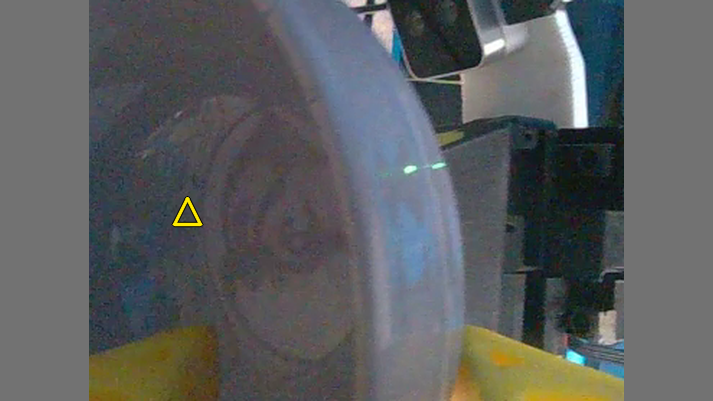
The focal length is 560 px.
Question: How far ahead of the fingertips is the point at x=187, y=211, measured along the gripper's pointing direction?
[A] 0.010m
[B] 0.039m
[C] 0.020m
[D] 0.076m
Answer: B

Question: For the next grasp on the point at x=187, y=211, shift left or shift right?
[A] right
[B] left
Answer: B

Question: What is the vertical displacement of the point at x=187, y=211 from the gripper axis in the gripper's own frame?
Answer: 0.003m up

